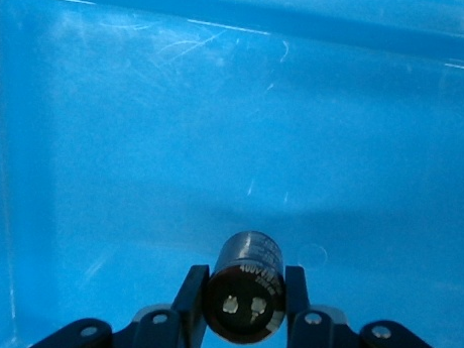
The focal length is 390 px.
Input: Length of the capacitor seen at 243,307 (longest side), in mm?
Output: Maybe 46 mm.
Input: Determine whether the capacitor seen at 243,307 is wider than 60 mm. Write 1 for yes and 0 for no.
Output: 0
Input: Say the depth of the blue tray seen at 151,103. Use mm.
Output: Estimated at 191 mm.
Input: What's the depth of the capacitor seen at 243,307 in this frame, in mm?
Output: That's 138 mm.
